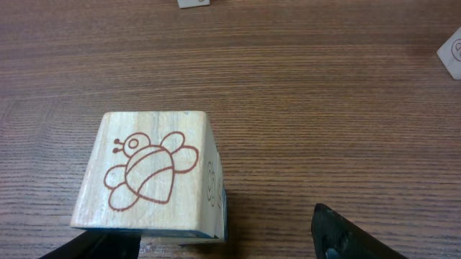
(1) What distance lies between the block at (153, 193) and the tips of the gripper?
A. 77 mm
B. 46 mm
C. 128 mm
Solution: B.
